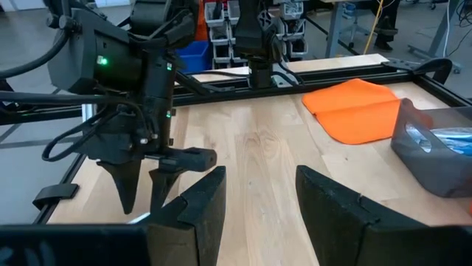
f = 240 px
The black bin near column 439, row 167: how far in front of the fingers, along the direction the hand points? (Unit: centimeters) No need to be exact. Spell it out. Eighteen centimetres
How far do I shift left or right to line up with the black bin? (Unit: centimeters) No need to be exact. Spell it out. Right by twenty-five centimetres
